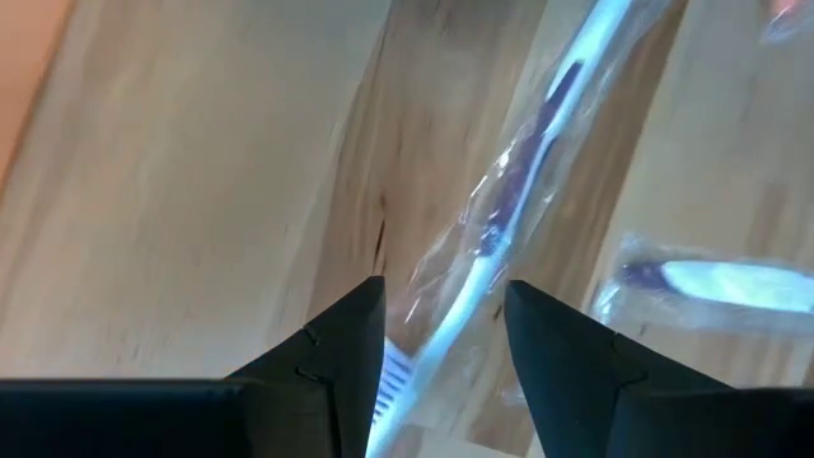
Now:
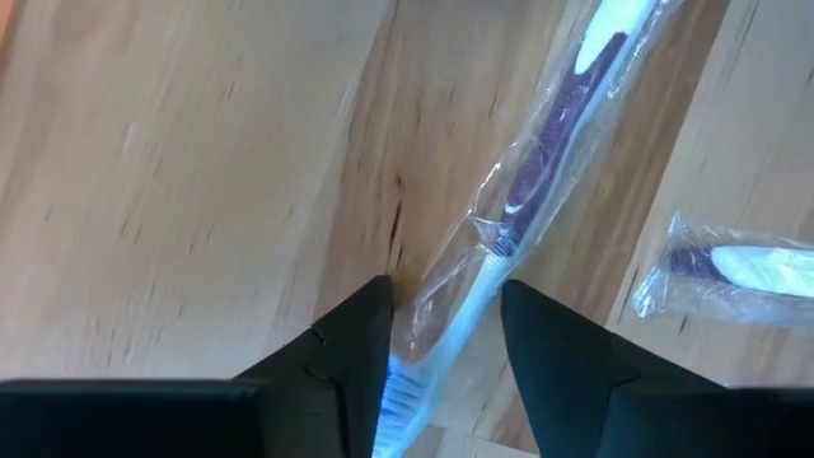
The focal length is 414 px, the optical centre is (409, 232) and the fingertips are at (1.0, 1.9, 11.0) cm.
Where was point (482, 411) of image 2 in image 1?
[459, 411]
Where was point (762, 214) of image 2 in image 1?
[706, 233]
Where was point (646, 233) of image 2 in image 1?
[606, 247]
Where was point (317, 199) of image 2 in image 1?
[312, 220]
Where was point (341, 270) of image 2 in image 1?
[331, 282]
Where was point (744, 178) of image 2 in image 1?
[688, 204]
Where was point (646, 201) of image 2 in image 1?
[605, 218]
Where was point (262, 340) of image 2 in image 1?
[260, 346]
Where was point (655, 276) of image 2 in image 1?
[613, 287]
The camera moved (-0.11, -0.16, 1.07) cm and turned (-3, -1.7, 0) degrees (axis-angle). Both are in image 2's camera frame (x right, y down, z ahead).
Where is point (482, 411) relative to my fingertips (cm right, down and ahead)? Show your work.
Match in image 1: (459, 411)
Lens distortion: small
Corrected for the turn = (459, 411) rotated by (3, 1.7, 0) degrees = (470, 386)
Disparity in y = 386 - 411 = -25 px
Pixels from centre = 386 - 232 = 154 px
Depth = (focal length * move down - pixels from centre * move ahead) / disparity = (414 * (-0.16) - 154 * 1.07) / (-25) = (-66.24 - 164.78) / (-25) = -231.02 / (-25) = 9.2 cm
Right of the camera = (x - centre x) * depth / focal length = (482 - 409) * 9.2 / 414 = 1.6 cm
Down from the camera = (y - centre y) * depth / focal length = (411 - 232) * 9.2 / 414 = 4.0 cm
Offset = (right, down, depth) - fingertips = (1.6, 4.0, 9.2) - (1.0, 1.9, 11.0) = (0.6, 2.1, -1.8) cm
Between the fingers? maybe
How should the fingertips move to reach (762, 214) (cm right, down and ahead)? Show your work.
Match in image 1: (706, 233)
Lens distortion: small
Corrected for the turn = (706, 233) rotated by (3, 1.7, 0) degrees = (725, 211)
Disparity in x = 725 - 762 = -37 px
Pixels from centre = 725 - 409 = 316 px
Depth = (focal length * move right - pixels from centre * move ahead) / disparity = (414 * (-0.11) - 316 * 1.07) / (-37) = (-45.54 - 338.12) / (-37) = -383.66 / (-37) = 10.4 cm
Right of the camera = (x - centre x) * depth / focal length = (762 - 409) * 10.4 / 414 = 8.9 cm
Down from the camera = (y - centre y) * depth / focal length = (214 - 232) * 10.4 / 414 = -0.5 cm
Offset = (right, down, depth) - fingertips = (8.9, -0.5, 10.4) - (1.0, 1.9, 11.0) = (7.9, -2.4, -0.6) cm
Between the fingers? no
